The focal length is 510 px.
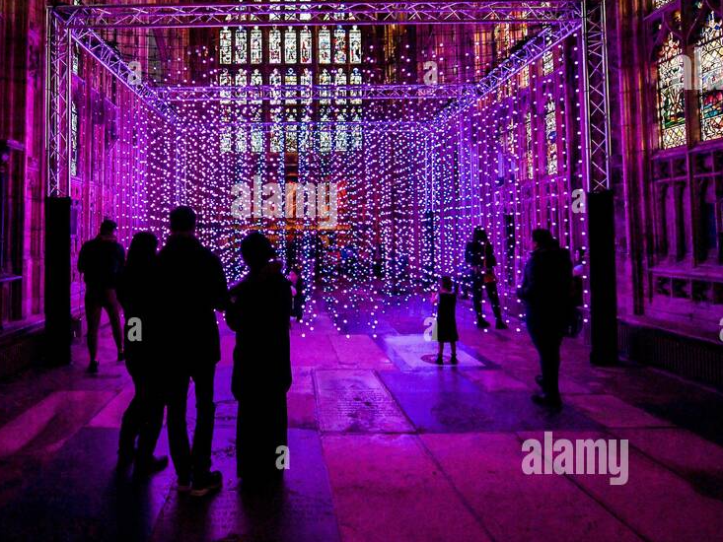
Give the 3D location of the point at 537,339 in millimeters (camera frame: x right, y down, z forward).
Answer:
(1654, 656, 5368)

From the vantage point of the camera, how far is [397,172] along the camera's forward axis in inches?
724

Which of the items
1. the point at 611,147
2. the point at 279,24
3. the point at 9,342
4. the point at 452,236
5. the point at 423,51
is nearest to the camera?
the point at 9,342

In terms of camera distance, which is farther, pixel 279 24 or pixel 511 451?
pixel 279 24

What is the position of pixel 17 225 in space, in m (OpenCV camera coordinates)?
(-5.34, -0.71, 7.10)

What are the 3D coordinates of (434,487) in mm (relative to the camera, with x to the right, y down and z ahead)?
(449, 1450, 3620)

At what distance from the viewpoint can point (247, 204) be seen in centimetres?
2181

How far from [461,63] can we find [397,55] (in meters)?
11.6

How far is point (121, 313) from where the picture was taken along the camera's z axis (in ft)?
21.8

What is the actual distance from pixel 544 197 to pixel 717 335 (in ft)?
16.9

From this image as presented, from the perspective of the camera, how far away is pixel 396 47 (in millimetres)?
24402

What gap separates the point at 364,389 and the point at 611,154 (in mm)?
6011

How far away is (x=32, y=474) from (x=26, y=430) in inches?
41.2

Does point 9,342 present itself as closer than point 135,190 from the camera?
Yes

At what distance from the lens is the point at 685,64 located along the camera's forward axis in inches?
301

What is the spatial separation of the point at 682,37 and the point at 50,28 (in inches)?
364

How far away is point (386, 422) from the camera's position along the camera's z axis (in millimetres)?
4871

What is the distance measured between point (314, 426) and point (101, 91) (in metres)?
10.5

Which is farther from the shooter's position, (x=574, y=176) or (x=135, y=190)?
(x=135, y=190)

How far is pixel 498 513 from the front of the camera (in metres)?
3.32

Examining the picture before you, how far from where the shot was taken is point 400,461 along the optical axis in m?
4.02

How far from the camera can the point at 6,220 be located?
6.85m

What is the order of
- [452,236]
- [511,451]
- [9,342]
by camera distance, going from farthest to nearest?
[452,236] → [9,342] → [511,451]
